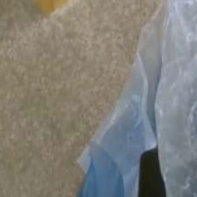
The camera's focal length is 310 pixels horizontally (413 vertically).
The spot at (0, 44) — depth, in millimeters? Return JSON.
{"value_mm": 481}

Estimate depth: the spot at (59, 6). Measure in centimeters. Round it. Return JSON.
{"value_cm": 50}

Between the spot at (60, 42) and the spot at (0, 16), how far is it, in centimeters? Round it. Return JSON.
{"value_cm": 9}

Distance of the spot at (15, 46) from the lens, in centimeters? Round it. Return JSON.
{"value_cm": 48}

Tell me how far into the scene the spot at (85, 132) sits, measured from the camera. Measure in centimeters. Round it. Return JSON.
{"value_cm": 43}

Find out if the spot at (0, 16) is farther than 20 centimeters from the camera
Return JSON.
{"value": true}

